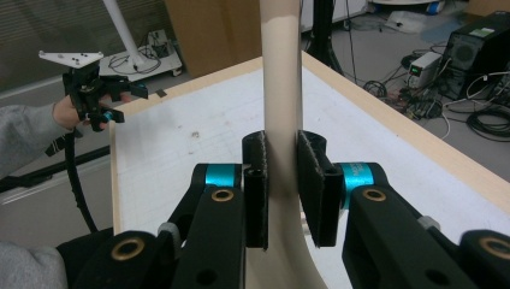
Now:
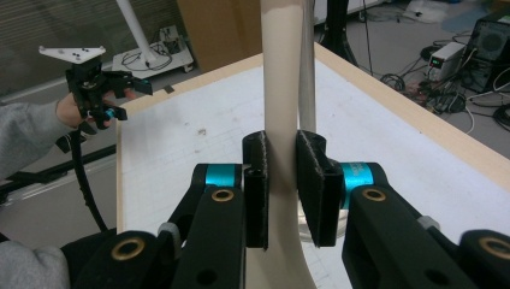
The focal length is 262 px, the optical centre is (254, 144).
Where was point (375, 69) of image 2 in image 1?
[359, 76]
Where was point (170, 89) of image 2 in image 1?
[162, 93]
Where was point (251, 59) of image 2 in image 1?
[242, 65]
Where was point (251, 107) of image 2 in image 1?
[242, 112]
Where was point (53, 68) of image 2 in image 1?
[37, 69]
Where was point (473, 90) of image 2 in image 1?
[449, 97]
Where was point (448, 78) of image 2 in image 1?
[426, 86]
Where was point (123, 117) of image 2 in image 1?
[120, 119]
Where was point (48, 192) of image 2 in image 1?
[32, 196]
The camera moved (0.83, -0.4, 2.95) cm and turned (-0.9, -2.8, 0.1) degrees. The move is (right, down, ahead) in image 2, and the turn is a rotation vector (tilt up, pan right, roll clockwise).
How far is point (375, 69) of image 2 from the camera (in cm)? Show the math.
Same point in image 1: (359, 76)
Lens distortion: small
With the camera's turn undone = (359, 76) rotated by (0.9, 2.8, -0.1) degrees = (375, 70)
Shift in y = 70 - 69 = 1 px, too small to triangulate
Estimated depth: about 170.3 cm
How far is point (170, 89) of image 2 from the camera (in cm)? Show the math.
Same point in image 1: (162, 93)
Lens distortion: small
With the camera's turn undone = (162, 93) rotated by (0.9, 2.8, -0.1) degrees = (176, 90)
Shift in x = 176 - 170 = 6 px, too small to triangulate
Estimated depth: about 72.3 cm
